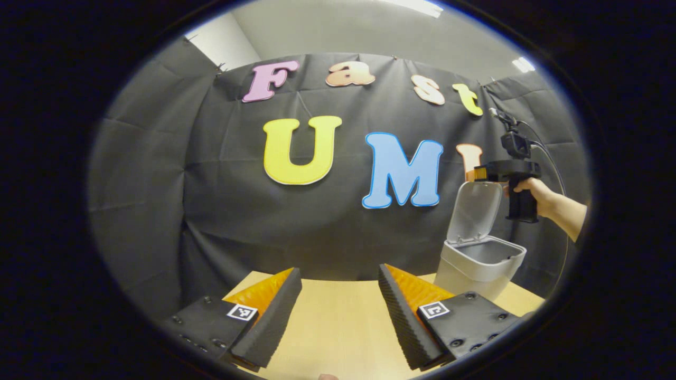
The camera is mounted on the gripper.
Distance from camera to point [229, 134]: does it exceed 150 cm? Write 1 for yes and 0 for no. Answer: 0
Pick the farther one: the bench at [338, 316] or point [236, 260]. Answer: Point [236, 260] is farther.
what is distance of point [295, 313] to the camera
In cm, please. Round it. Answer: Roughly 44 cm from the viewpoint.
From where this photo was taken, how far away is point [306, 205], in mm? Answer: About 646 mm from the camera.
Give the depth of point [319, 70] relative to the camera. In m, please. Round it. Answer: Roughly 0.67 m from the viewpoint.
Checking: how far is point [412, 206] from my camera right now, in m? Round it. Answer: It's roughly 0.66 m from the lens.
